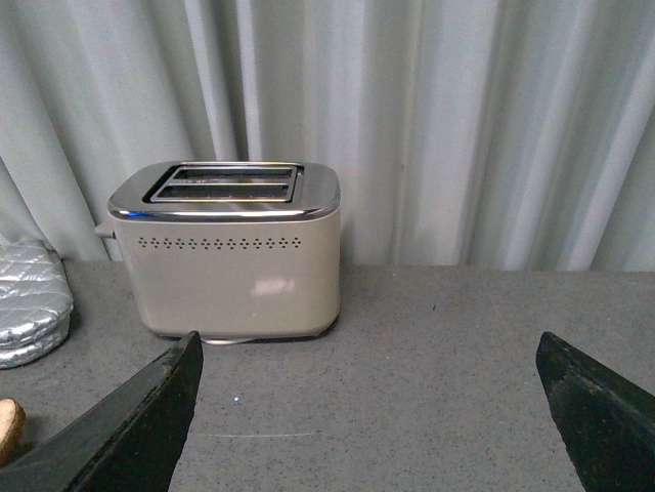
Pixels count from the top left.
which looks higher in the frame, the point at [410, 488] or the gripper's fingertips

the gripper's fingertips

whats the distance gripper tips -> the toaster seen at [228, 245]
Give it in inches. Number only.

13.5

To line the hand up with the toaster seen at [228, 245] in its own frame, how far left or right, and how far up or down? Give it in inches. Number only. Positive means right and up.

-4.4, -5.4

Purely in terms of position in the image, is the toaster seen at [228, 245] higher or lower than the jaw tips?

higher

